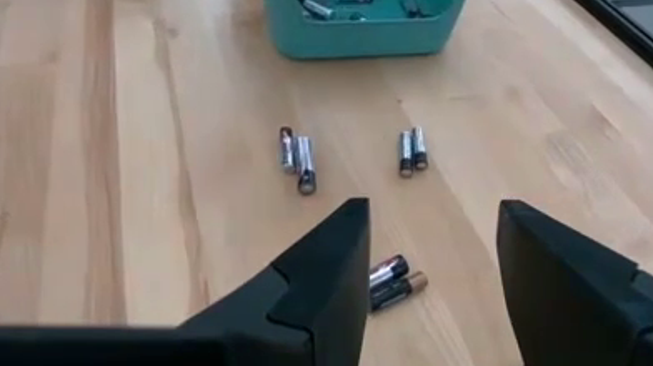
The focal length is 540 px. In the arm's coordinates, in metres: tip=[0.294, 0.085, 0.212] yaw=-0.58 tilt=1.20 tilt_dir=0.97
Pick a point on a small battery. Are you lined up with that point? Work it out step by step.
Small battery: pixel (407, 135)
Spot straight below the gripper: below the image
Error right in the image ≈ 0.016 m
Error up in the image ≈ 0.256 m
Image right, in the arm's axes = (cos(yaw), sin(yaw)) = (cos(-0.58), sin(-0.58)) = (0.836, -0.548)
Image up, in the arm's axes = (-sin(yaw), cos(yaw)) = (0.548, 0.836)
Move = error right × image right + error up × image up = 0.016 × (0.836, -0.548) + 0.256 × (0.548, 0.836) = (0.154, 0.205) m
Goal = tip + move = (0.294, 0.085) + (0.154, 0.205) = (0.448, 0.290) m
Length of the move = √(0.154² + 0.205²) = 0.256 m
Lined up (within 0.02 m)? 0.256 ≥ 0.02, so no
